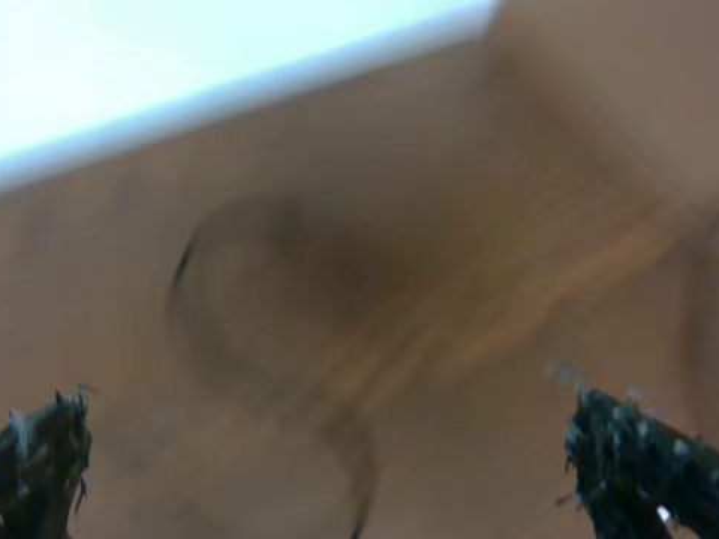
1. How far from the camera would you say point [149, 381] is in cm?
It's roughly 35.4 cm from the lens.
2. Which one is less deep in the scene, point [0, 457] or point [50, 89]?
Point [0, 457].
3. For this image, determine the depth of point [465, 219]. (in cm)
Around 43.2 cm.
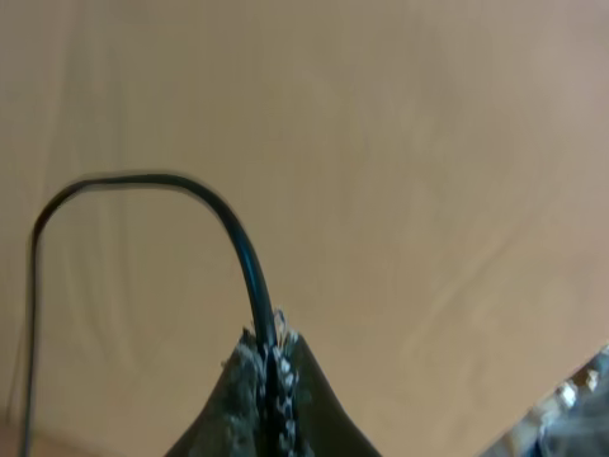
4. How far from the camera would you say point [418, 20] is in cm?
It's roughly 21.2 cm from the lens.
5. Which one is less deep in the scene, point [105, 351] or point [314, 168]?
Point [314, 168].
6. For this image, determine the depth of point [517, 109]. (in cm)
Around 23.2 cm.
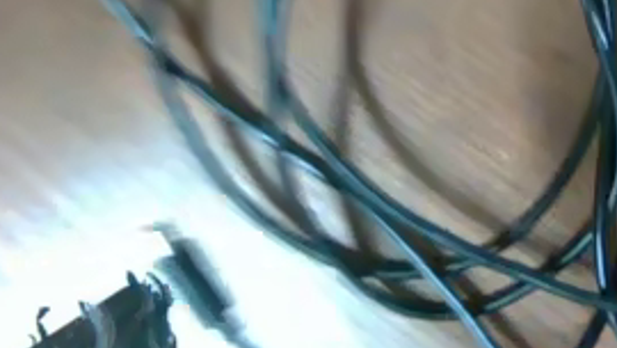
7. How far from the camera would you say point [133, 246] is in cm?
It's roughly 25.6 cm from the lens.
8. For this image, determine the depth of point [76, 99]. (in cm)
Around 26.1 cm.
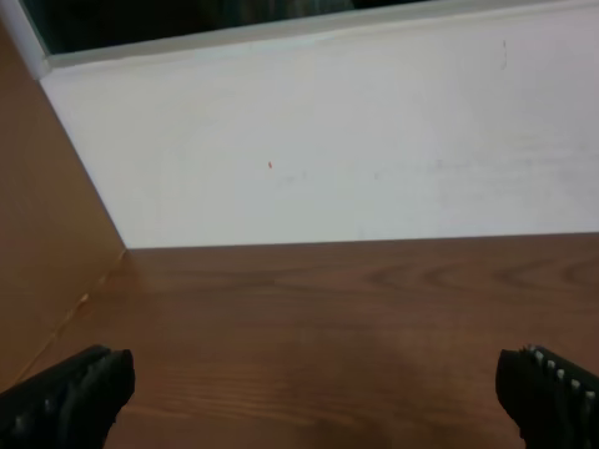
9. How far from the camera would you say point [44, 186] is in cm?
It's roughly 67.4 cm from the lens.
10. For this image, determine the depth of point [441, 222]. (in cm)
Around 69.9 cm.
